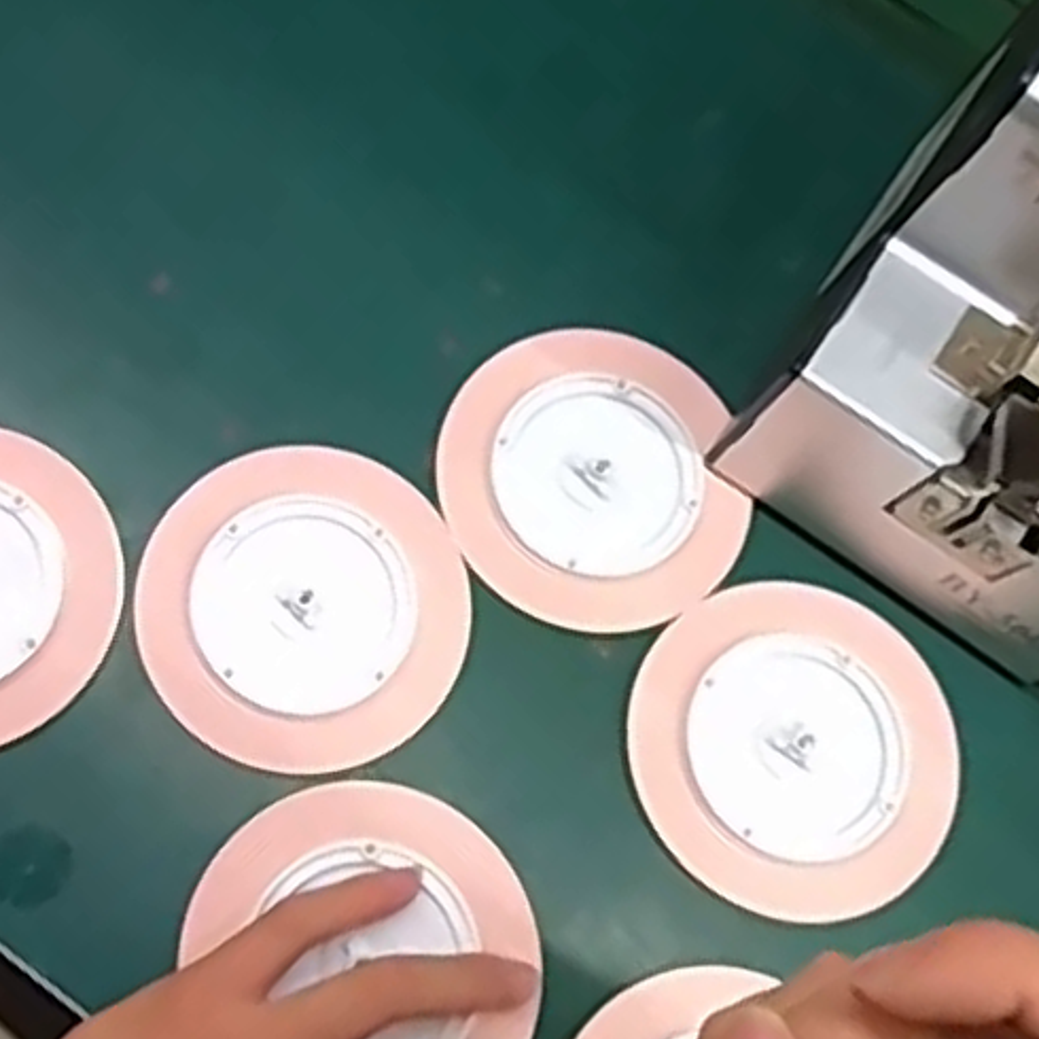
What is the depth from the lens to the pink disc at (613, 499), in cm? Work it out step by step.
Edge pixels: (438, 501), (751, 501)
Real size across the view ≈ 10.2 cm
Size in pixels = 751 − 438 = 313 px
Focal length ≈ 1300 px
Depth = focal length × real size ÷ size in pixels = 1300 × 10.2 ÷ 313 = 42.4 cm
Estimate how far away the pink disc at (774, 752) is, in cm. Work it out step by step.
Edge pixels: (793, 581), (793, 924)
Real size across the view ≈ 10.6 cm
Size in pixels = 924 − 581 = 343 px
Depth = focal length × real size ÷ size in pixels = 1300 × 10.6 ÷ 343 = 40.2 cm
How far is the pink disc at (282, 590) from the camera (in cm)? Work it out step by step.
Edge pixels: (133, 611), (472, 611)
Real size across the view ≈ 10.5 cm
Size in pixels = 472 − 133 = 339 px
Depth = focal length × real size ÷ size in pixels = 1300 × 10.5 ÷ 339 = 40.3 cm
